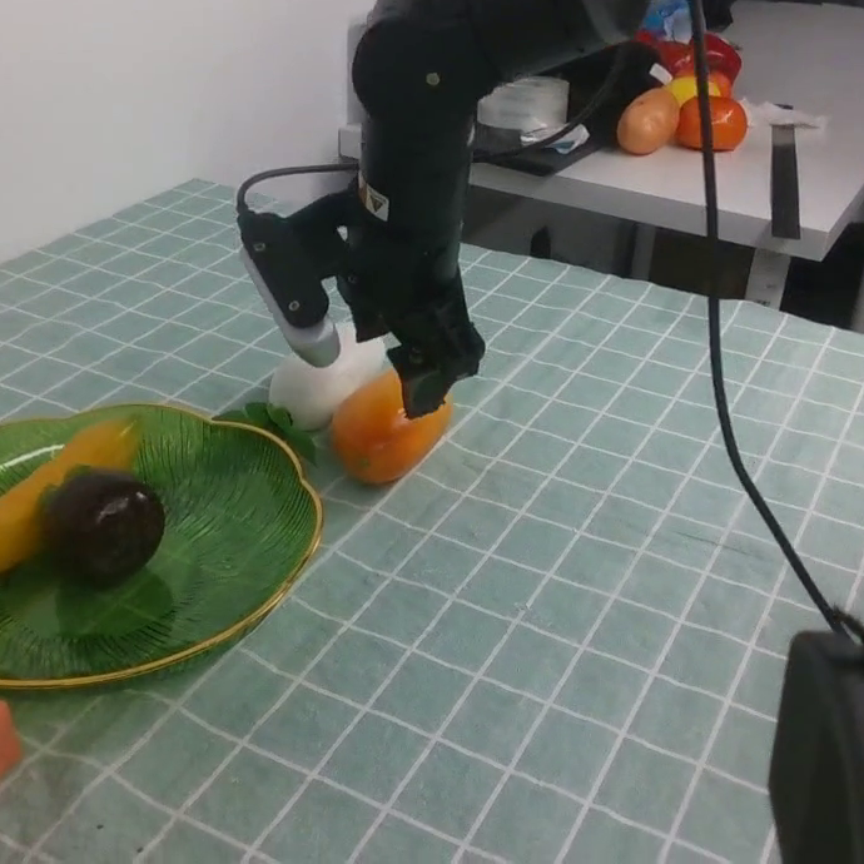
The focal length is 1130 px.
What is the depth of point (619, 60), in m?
1.289
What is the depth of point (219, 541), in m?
0.656
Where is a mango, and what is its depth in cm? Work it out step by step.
Pixel: (376, 432)
Edges: (348, 397), (422, 459)
Size in pixels = √((422 − 348)² + (459 − 397)²) = 97 px
Physical size ≈ 6.1 cm
Depth = focal length × physical size ÷ size in pixels = 1130 × 6.1 ÷ 97 = 71.1 cm
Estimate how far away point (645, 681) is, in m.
0.591
